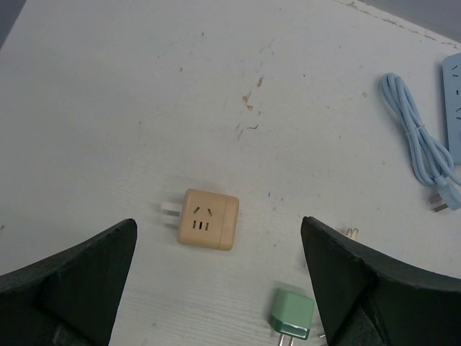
Give me the fingertip distance to the teal plug at pixel 292,313. Report lengths in cm. Roughly is fine.
~22 centimeters.
hmm, the beige cube socket at pixel 209,214... left of my hand or right?
Left.
How far is the beige cube socket at pixel 209,214 in front of your fingers, counting only the gripper's forward direction in cm? Roughly is fine.
~8 centimeters.
